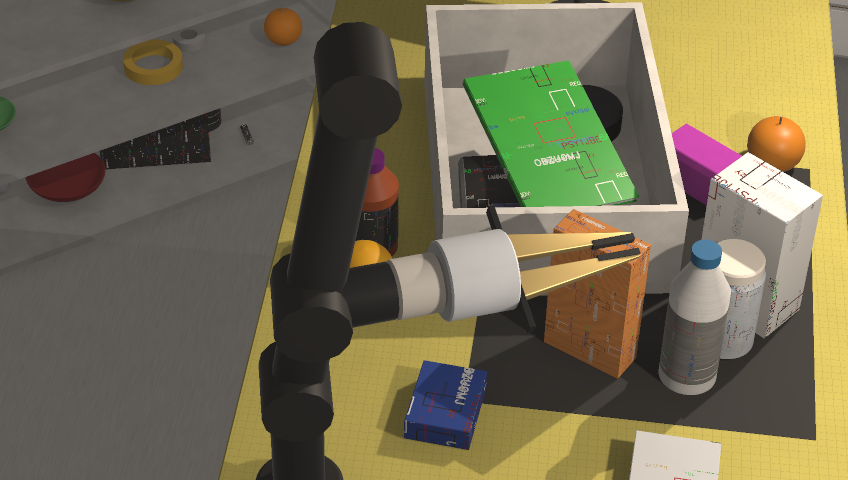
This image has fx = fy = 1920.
point (133, 59) observed depth (cm):
356
the bottle at pixel (695, 322) observed depth (cm):
193
the box at pixel (445, 405) observed depth (cm):
194
point (435, 78) observed depth (cm):
219
point (508, 215) observed depth (cm):
202
point (789, 452) observed depth (cm):
194
estimated 3D distance, the box at pixel (445, 405) to the bottle at pixel (695, 322) (cm):
26
